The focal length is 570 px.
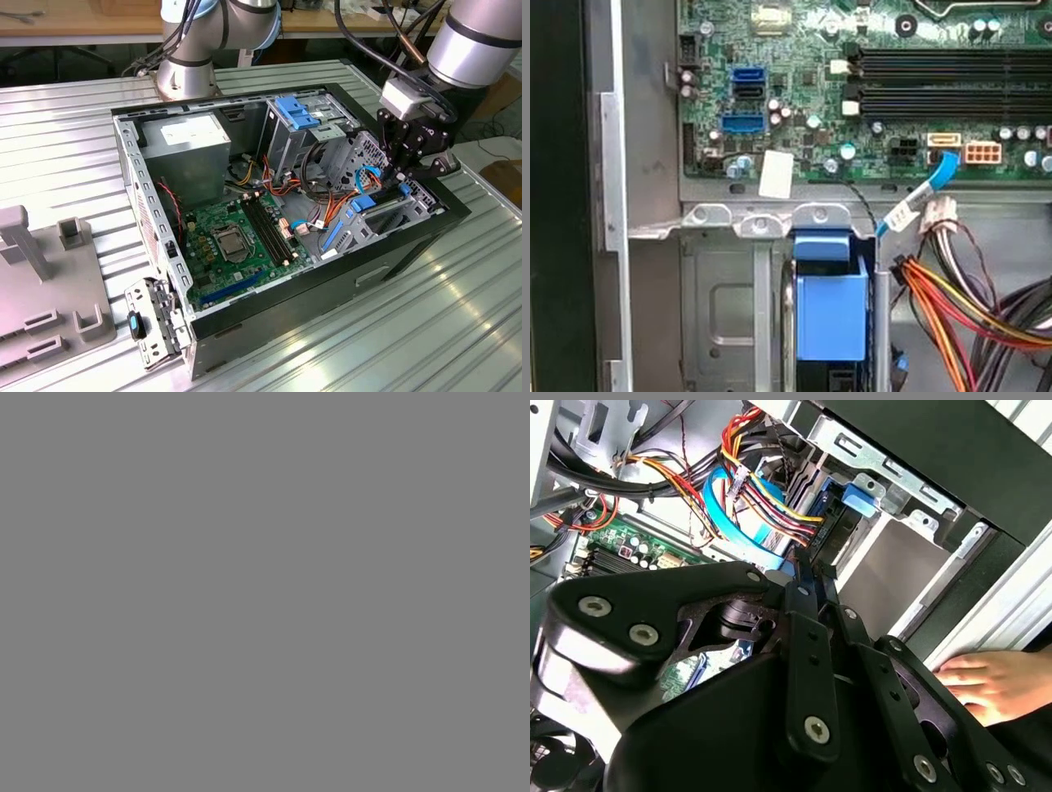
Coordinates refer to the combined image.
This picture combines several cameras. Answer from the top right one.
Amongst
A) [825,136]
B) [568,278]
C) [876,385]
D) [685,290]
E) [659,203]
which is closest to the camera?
[568,278]

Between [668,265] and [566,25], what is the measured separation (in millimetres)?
166

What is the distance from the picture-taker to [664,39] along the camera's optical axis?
30.0 centimetres

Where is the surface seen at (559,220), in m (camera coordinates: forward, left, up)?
(0.161, 0.064, -0.007)

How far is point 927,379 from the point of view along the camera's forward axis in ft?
1.067

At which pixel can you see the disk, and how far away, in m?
[831, 317], 0.173 m

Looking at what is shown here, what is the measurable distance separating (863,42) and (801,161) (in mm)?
71

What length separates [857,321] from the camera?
17.2cm

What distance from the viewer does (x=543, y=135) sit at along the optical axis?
0.529ft

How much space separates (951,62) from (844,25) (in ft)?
0.198

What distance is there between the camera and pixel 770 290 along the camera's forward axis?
178 mm

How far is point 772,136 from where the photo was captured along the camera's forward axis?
31.5 cm

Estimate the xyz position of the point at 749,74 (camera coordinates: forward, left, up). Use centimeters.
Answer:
(30.8, 2.2, 6.3)

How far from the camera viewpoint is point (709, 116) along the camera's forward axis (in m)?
0.318

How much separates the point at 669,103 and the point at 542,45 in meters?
0.148

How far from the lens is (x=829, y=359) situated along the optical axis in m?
0.173

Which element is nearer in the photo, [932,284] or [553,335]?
[553,335]

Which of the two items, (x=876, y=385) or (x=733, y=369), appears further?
(x=733, y=369)
